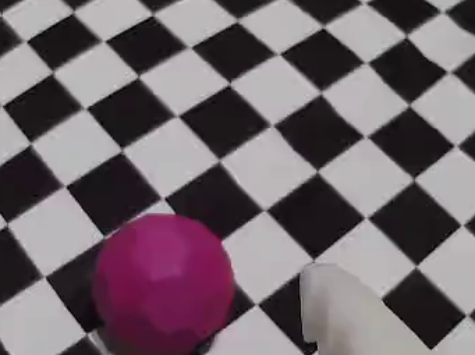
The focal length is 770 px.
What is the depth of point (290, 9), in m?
0.258
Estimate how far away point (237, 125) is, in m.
0.228
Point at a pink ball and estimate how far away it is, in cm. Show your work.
Position in the image: (165, 288)
Endpoints: (95, 310), (232, 270)
Apparent size = sqrt((232 - 95)**2 + (310 - 270)**2) = 143 px
True size ~ 3.3 cm
Depth = focal length * true size / apparent size = 770 * 3.3 / 143 = 17.8 cm
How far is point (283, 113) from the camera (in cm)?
23.1
